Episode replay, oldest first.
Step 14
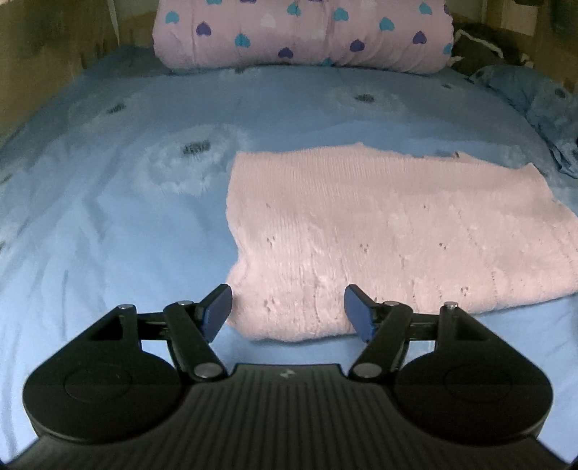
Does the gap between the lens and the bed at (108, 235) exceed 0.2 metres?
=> Yes
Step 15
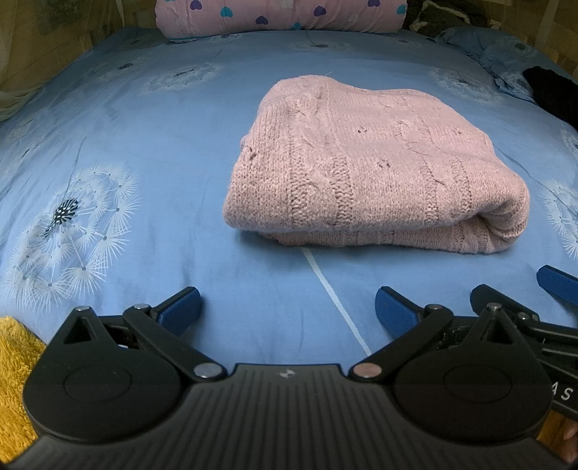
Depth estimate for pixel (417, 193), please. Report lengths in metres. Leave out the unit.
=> 0.128
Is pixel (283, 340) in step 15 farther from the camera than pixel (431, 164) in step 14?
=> No
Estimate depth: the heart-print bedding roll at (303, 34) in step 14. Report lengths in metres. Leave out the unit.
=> 0.552
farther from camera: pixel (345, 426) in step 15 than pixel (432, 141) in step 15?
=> No
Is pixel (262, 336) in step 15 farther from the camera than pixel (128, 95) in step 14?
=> No
